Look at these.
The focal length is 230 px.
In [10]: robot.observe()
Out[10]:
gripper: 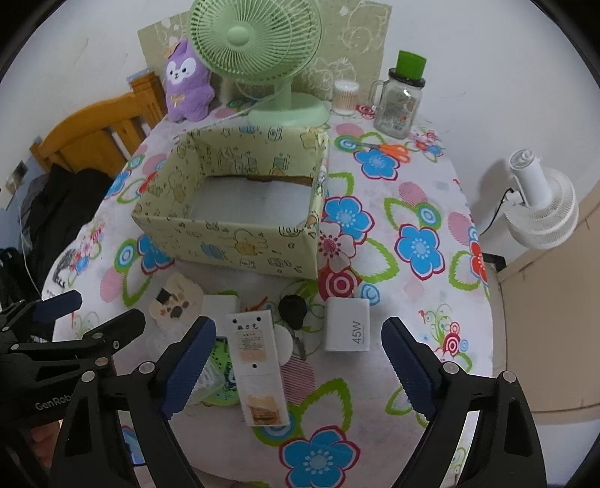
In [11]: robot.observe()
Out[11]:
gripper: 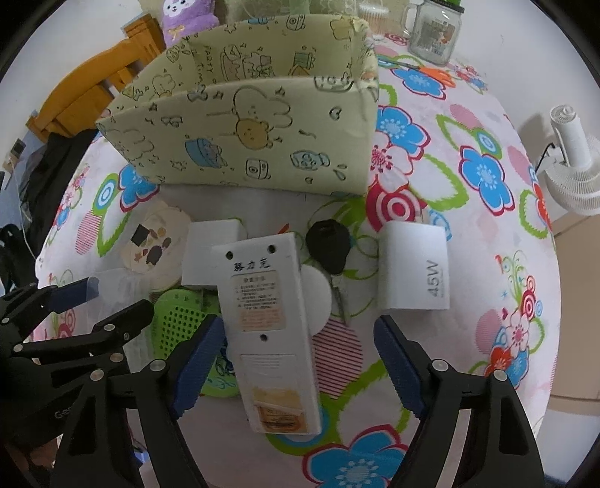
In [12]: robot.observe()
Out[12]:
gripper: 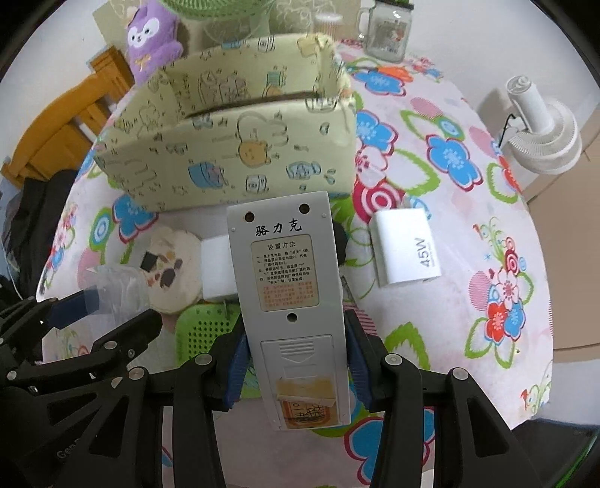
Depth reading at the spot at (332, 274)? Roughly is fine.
Approximately 94 millimetres.
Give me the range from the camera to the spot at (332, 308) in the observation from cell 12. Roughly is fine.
95 millimetres from the camera.
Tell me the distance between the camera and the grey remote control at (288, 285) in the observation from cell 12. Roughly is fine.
It's roughly 95 millimetres from the lens.
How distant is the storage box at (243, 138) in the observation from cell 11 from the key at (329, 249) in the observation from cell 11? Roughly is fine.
About 93 millimetres.
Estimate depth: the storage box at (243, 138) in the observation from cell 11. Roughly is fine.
119 millimetres, roughly.
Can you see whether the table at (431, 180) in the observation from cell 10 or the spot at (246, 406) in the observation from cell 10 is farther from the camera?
The table at (431, 180) in the observation from cell 10 is the farther one.
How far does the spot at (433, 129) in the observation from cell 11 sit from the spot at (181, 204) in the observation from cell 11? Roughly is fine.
I'd say 270 millimetres.
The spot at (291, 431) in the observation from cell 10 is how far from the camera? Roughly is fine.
Its depth is about 197 millimetres.
